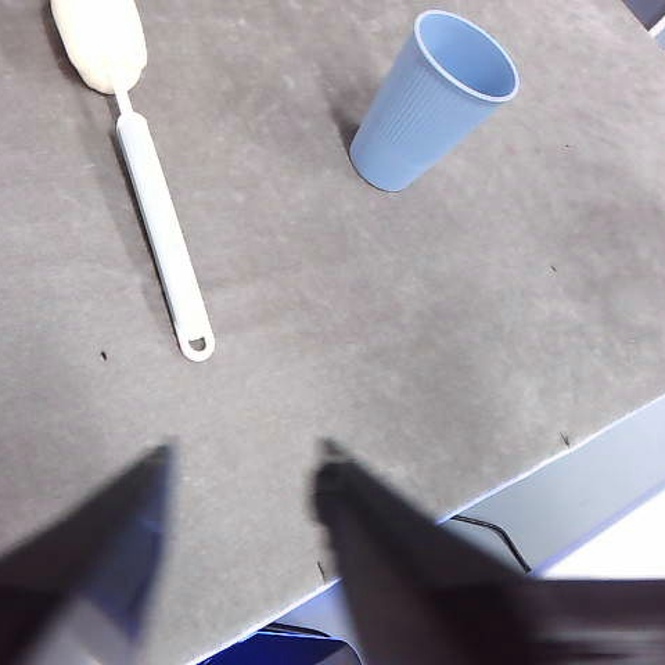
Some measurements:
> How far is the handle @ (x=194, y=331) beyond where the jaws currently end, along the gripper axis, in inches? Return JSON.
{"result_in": 8.5}
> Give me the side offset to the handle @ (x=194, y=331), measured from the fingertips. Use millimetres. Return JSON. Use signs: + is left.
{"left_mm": 29}
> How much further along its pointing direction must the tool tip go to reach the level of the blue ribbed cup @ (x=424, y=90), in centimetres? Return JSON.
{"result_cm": 32.4}
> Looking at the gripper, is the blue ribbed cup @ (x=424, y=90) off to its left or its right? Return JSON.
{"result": "right"}
